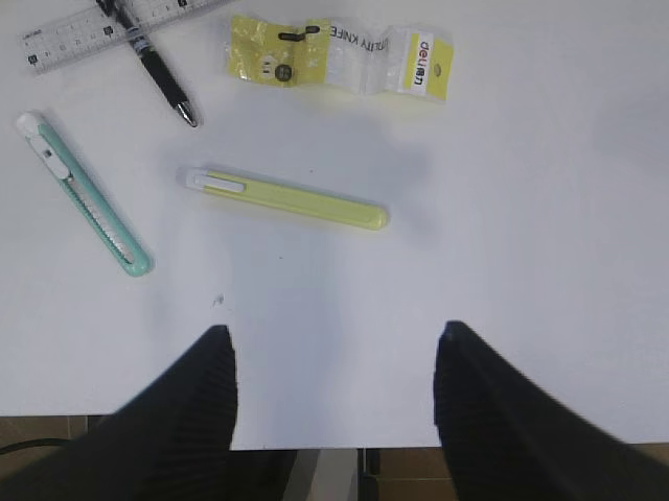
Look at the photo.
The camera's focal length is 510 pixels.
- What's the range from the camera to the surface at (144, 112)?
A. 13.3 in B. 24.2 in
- A
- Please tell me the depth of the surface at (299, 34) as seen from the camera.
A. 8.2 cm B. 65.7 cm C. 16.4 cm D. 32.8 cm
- D
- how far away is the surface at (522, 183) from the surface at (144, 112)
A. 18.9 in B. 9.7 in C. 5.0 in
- B
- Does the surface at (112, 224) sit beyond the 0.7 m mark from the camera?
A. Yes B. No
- B
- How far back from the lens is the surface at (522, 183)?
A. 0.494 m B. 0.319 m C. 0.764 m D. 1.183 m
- B
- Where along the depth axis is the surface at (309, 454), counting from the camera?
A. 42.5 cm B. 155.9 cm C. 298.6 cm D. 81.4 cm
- D
